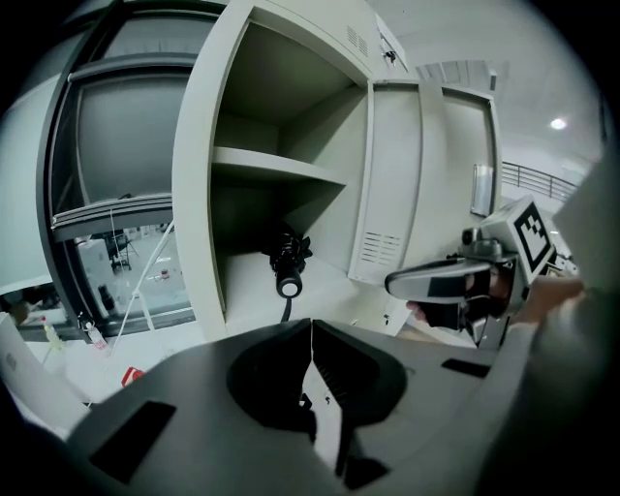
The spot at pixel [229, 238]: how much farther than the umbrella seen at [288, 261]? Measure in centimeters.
23.0 centimetres.
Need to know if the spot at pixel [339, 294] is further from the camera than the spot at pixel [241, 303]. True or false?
True.
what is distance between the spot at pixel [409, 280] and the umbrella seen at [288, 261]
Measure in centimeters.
19.6 centimetres.
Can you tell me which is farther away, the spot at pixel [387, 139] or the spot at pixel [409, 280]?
The spot at pixel [387, 139].
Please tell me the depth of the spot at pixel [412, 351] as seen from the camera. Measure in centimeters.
4.9 centimetres.
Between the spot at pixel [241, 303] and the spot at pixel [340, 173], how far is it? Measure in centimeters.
29.7 centimetres.
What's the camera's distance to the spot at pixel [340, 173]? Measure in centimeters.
27.7 centimetres.
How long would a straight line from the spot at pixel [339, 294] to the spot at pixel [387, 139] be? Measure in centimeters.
32.1 centimetres.
